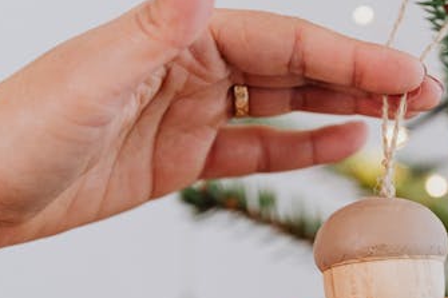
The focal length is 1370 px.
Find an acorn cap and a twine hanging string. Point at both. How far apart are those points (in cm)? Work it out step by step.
Acorn cap: at (380, 233), depth ~ 44.9 cm
Twine hanging string: at (401, 107), depth ~ 48.9 cm
Difference in the image plane ~ 4.5 cm
Depth difference = 48.9 - 44.9 = 4.0 cm
Distance = sqrt(difference in the image plane**2 + depth difference**2) = sqrt(4.5**2 + 4.0**2) = 6.0 cm
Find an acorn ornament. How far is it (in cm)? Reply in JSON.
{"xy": [383, 271], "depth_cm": 44.8}
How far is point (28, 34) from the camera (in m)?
0.893
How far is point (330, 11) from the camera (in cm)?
95.3
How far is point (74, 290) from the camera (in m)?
0.914
